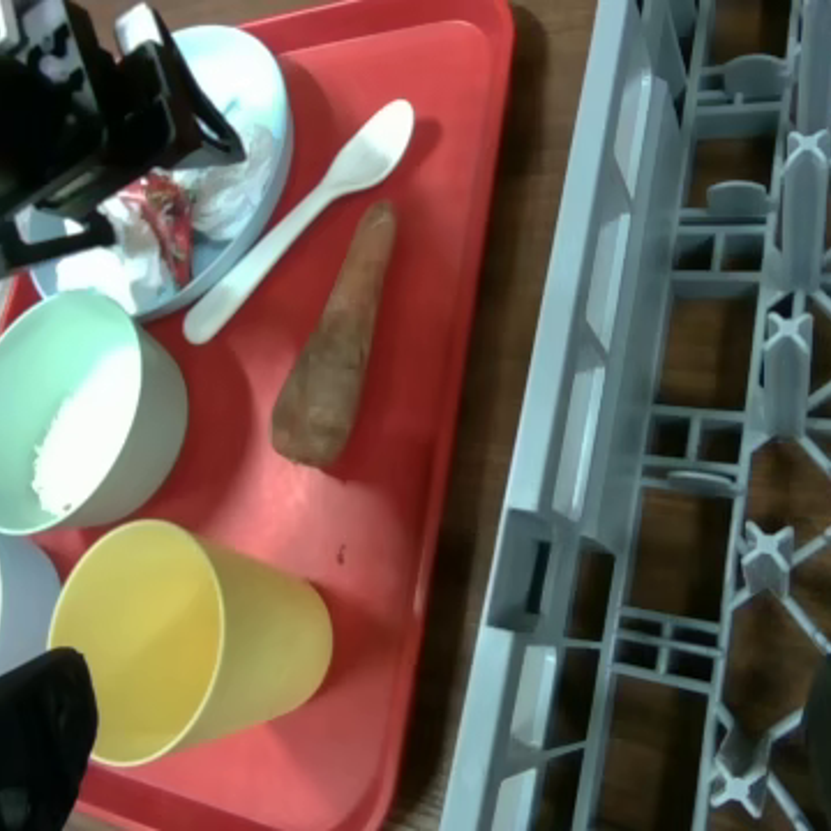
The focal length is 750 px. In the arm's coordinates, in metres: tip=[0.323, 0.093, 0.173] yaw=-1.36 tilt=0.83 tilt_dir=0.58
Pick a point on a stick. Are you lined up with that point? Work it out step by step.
Stick: at (335, 368)
Where the gripper would land if lowered vertically: (640, 676)
Offset right in the picture ≈ -0.115 m
Offset up in the picture ≈ 0.120 m
Picture right, in the arm's axes = (cos(yaw), sin(yaw)) = (cos(-1.36), sin(-1.36)) = (0.209, -0.978)
Picture up, in the arm's axes = (-sin(yaw), cos(yaw)) = (0.978, 0.209)
Move = offset right × picture right + offset up × picture up = -0.115 × (0.209, -0.978) + 0.120 × (0.978, 0.209) = (0.093, 0.138) m
Target = tip + move = (0.323, 0.093) + (0.093, 0.138) = (0.416, 0.231) m
Distance to move = √(0.093² + 0.138²) = 0.166 m
Lined up (within 0.02 m)? 0.166 ≥ 0.02, so no
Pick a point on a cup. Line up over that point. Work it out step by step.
Cup: at (181, 635)
Where the gripper would land if lowered vertically: (640, 676)
Offset right in the picture ≈ -0.175 m
Offset up in the picture ≈ 0.013 m
Picture right, in the arm's axes = (cos(yaw), sin(yaw)) = (cos(-1.36), sin(-1.36)) = (0.209, -0.978)
Picture up, in the arm's axes = (-sin(yaw), cos(yaw)) = (0.978, 0.209)
Move = offset right × picture right + offset up × picture up = -0.175 × (0.209, -0.978) + 0.013 × (0.978, 0.209) = (-0.024, 0.174) m
Target = tip + move = (0.323, 0.093) + (-0.024, 0.174) = (0.299, 0.267) m
Distance to move = √((-0.024)² + 0.174²) = 0.176 m
Lined up already (within 0.02 m)? 0.176 ≥ 0.02, so no
